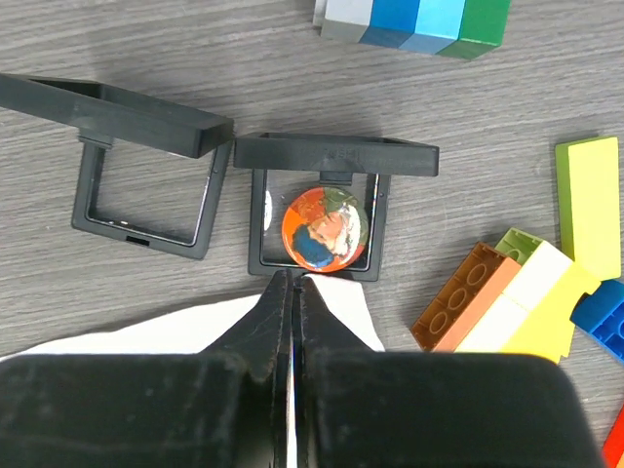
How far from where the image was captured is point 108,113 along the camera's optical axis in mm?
133

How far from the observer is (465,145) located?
0.725 feet

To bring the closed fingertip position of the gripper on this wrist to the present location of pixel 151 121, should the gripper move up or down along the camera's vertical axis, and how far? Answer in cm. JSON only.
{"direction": "up", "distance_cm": 5.4}

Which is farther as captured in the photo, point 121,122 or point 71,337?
point 71,337

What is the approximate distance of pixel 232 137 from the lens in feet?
0.67

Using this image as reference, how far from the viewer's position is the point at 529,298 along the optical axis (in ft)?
0.68

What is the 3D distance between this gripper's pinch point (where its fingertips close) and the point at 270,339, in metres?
0.06

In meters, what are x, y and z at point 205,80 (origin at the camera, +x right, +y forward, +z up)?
(-0.053, 0.207, 0.076)

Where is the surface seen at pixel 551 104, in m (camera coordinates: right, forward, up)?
(0.123, 0.219, 0.067)

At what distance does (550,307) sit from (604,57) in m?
0.13

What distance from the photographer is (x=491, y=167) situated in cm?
22.4

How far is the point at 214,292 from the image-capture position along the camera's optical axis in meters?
0.23

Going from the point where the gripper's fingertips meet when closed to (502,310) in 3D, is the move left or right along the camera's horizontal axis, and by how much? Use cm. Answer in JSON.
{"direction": "right", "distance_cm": 10.0}

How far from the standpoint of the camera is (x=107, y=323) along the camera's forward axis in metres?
0.23

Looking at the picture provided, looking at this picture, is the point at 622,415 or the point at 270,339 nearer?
the point at 270,339

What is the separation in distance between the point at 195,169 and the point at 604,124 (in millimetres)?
215

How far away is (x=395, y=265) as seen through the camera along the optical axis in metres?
0.23

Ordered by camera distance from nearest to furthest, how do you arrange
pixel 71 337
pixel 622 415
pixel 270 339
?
pixel 270 339, pixel 71 337, pixel 622 415

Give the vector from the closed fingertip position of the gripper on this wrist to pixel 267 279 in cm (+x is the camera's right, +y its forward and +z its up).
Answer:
(-1.8, 8.2, -0.8)

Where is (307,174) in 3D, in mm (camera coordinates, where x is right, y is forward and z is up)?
(-2, 218, 31)

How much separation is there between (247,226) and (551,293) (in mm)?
155

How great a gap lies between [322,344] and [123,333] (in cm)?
18.4

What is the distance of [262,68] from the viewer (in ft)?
0.68

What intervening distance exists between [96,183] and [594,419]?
0.32m

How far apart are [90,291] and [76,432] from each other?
8.80 inches

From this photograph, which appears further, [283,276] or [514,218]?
[514,218]

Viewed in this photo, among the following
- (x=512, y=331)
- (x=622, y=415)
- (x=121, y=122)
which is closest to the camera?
(x=121, y=122)
